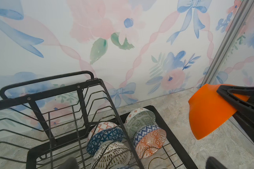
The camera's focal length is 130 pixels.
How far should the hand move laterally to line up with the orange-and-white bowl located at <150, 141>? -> 3.4 centimetres right
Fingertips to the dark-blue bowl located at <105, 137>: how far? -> Around 30.9 centimetres
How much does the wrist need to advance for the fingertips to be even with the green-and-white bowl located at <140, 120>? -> Around 28.3 centimetres
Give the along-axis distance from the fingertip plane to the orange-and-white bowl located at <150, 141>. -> Around 27.8 centimetres
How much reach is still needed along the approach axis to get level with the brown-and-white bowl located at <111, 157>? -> Around 17.4 centimetres
